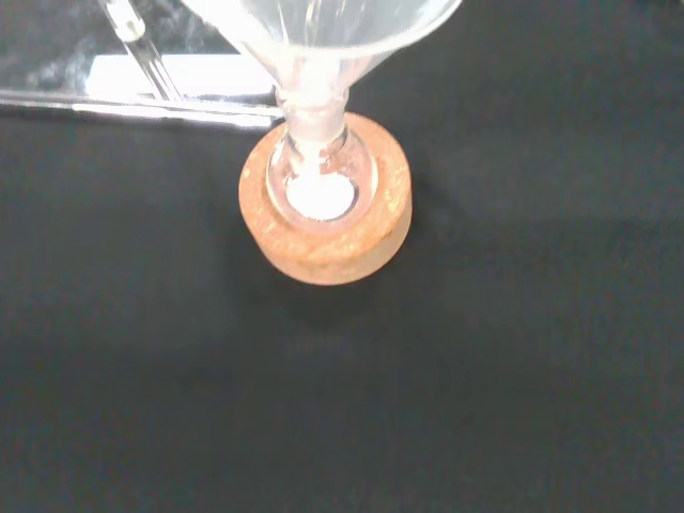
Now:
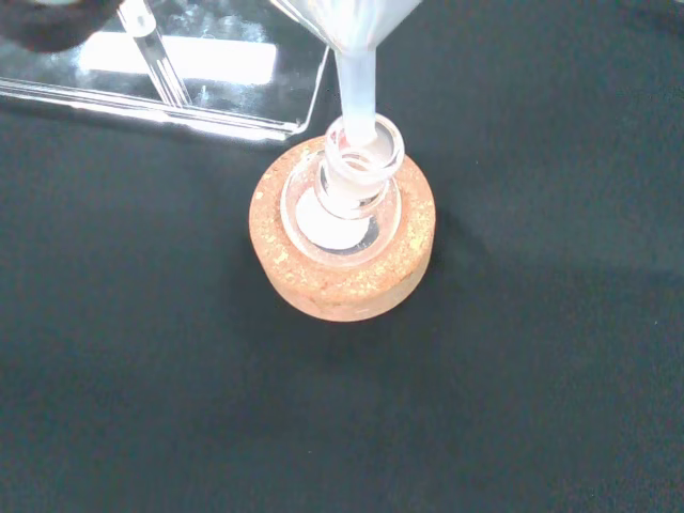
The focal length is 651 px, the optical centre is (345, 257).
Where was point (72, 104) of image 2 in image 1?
[73, 106]
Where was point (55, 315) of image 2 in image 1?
[69, 299]
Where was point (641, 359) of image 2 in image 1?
[613, 299]
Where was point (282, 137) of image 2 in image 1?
[268, 122]
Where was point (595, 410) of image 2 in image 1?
[572, 348]
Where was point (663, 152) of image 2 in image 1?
[625, 107]
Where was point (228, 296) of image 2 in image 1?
[226, 270]
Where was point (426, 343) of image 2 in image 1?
[412, 299]
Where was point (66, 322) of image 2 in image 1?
[80, 303]
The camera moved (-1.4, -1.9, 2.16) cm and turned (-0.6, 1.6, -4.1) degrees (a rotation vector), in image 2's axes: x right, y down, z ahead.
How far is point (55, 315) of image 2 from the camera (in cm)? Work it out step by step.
Same point in image 1: (69, 299)
Lens distortion: small
Corrected for the turn = (69, 299) rotated by (0.6, -1.6, 4.1) degrees = (45, 272)
Shift in y = 272 - 315 = -43 px
Pixels from centre = 272 - 257 = 15 px
Depth = (focal length · move down - pixels from centre · move ahead) / shift = (651 · (-1.9) - 15 · 2.16) / (-43) = (-1236.9 - 32.4) / (-43) = -1269.3 / (-43) = 29.5 cm
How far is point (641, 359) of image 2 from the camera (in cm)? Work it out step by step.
Same point in image 1: (613, 299)
Lens distortion: small
Corrected for the turn = (613, 299) rotated by (0.6, -1.6, 4.1) degrees = (588, 310)
Shift in x = 588 - 641 = -53 px
Pixels from centre = 588 - 345 = 243 px
Depth = (focal length · move right - pixels from centre · move ahead) / shift = (651 · (-1.4) - 243 · 2.16) / (-53) = (-911.4 - 524.88) / (-53) = -1436.28 / (-53) = 27.1 cm
